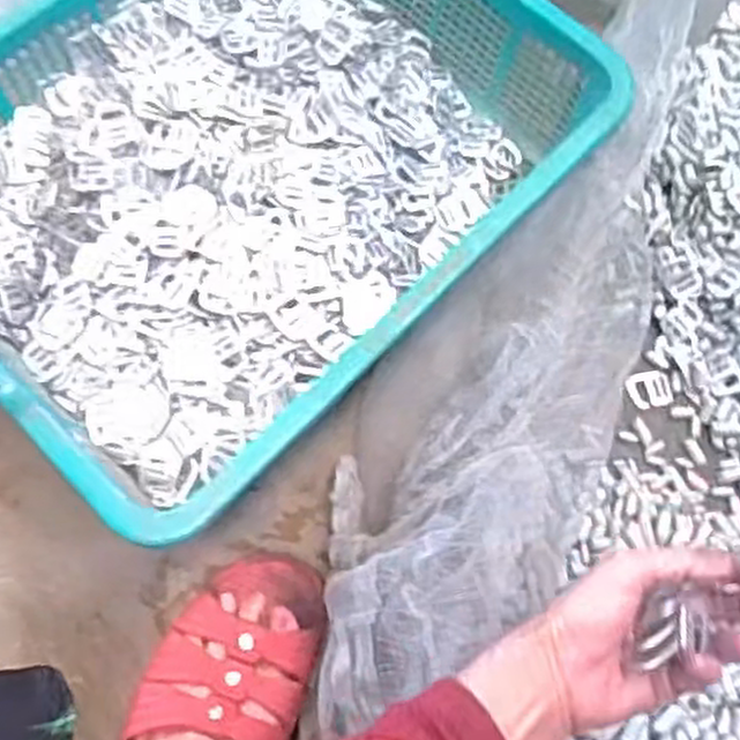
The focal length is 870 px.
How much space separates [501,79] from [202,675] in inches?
20.00

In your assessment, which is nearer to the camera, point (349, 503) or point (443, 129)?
point (349, 503)

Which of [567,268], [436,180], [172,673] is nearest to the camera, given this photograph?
[172,673]

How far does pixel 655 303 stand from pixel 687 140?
5.68 inches

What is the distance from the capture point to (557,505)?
623 mm

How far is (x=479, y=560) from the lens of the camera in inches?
21.50

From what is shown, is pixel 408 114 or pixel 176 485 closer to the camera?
pixel 176 485

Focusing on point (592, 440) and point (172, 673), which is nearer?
point (172, 673)

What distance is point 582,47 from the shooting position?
24.09 inches

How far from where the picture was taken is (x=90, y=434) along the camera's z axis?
0.577m

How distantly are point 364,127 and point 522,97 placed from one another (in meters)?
0.144

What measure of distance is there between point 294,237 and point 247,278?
4.8 cm

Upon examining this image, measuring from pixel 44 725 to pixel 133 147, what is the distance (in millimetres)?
401

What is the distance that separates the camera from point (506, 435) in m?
0.576

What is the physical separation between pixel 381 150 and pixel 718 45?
338mm

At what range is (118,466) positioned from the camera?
576 millimetres

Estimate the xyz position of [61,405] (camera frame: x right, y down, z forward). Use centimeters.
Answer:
(-20.6, 2.3, 58.1)

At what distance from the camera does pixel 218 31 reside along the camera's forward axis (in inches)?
25.84

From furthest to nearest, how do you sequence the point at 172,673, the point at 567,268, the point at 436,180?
the point at 436,180
the point at 567,268
the point at 172,673

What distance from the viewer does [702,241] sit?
2.243 ft

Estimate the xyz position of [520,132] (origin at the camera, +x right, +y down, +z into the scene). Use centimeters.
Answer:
(13.1, -20.8, 74.1)

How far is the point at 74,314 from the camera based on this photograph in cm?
61.9

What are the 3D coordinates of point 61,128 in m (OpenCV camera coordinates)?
(-0.239, -0.187, 0.656)
